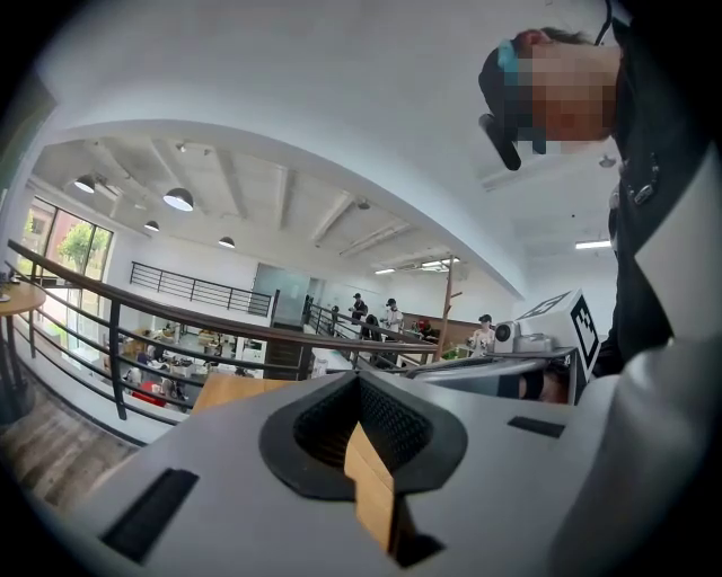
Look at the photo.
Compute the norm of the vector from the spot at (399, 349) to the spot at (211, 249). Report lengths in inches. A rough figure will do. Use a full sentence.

The vector from the spot at (399, 349) to the spot at (211, 249) has a length of 269 inches.

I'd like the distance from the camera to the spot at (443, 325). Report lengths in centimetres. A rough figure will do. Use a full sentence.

The distance between the lens and the spot at (443, 325) is 93 centimetres.

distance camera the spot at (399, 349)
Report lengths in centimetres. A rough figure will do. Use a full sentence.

The estimated depth of the spot at (399, 349) from the camera is 111 centimetres.

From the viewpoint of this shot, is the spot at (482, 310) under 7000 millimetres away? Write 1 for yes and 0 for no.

1

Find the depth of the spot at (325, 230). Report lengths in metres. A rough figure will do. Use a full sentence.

In this image, the depth of the spot at (325, 230) is roughly 4.87 metres.

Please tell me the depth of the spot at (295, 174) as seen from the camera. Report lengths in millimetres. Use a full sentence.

Seen from the camera, the spot at (295, 174) lies at a depth of 2998 millimetres.

